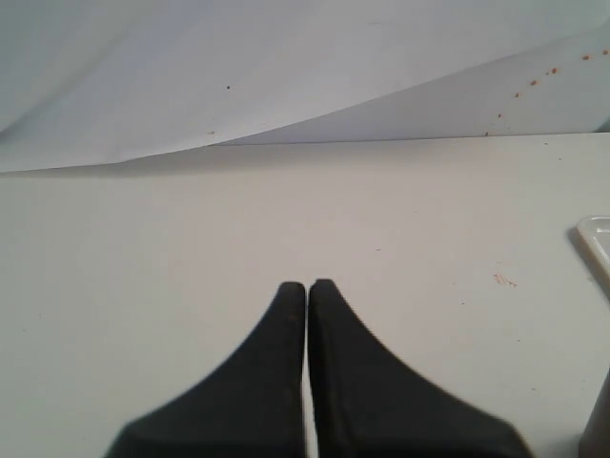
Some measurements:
Tell me: the tray at (595, 241) or point (272, 137), which is nearer the camera? Answer in a sentence.
Answer:
The tray at (595, 241) is in front.
Where along the depth axis is point (506, 341), counting from the camera, in mm? A rough figure will do. Tell me briefly.
Answer:
352 mm from the camera.
Work out how far point (207, 317) is from the camera's viewpoint. I need it in mm. A rough figure will do. Answer in a sentence.
Answer:
I'd say 386 mm.
